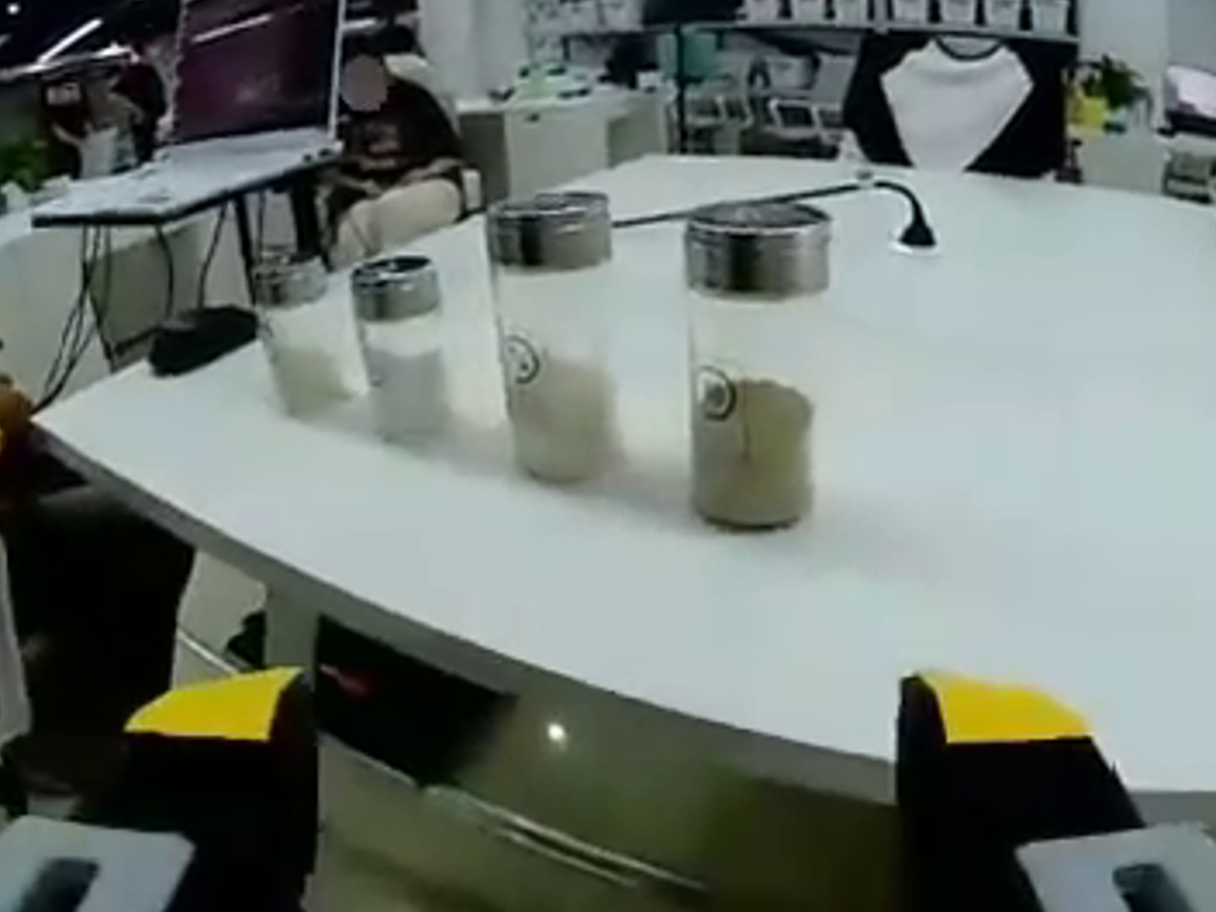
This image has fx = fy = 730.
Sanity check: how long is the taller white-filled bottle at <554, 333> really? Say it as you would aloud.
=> One hundred twenty-six millimetres.
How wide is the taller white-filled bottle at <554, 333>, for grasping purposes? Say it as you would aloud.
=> Forty-seven millimetres.
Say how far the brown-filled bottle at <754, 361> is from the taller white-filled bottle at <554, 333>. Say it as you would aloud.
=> Eighty-seven millimetres.
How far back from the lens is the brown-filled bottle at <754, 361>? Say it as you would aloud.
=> Two hundred fifty-eight millimetres.
